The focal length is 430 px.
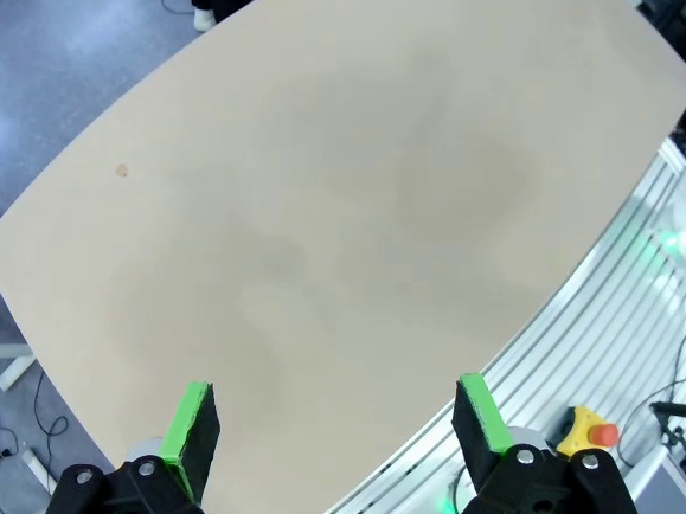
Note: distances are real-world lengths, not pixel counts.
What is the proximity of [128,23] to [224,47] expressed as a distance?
1.469 m

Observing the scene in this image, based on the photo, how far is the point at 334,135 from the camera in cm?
53.4

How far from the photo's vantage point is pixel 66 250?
1.608 ft

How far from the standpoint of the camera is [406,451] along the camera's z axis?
1.983ft

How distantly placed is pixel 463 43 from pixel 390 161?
0.783 feet

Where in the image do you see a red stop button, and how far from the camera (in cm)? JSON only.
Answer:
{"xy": [601, 432], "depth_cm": 53.4}

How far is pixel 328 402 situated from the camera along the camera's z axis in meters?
0.477

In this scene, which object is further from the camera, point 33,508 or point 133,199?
point 33,508

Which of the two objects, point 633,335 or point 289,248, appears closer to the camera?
point 289,248

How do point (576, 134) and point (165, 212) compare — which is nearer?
point (165, 212)

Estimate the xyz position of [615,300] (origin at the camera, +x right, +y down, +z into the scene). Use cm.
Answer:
(49.0, 7.4, 66.4)

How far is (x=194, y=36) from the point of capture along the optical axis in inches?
60.45

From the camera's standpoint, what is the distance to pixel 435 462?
0.604 metres

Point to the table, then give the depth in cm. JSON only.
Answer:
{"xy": [348, 192], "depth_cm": 52.2}

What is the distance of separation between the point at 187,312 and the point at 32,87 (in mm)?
1784

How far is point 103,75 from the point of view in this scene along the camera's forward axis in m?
1.495

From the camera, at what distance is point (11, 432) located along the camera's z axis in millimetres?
1234

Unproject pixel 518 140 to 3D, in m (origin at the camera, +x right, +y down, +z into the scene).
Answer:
(0.243, -0.163, 0.550)

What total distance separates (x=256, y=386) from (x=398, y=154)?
13.13 inches
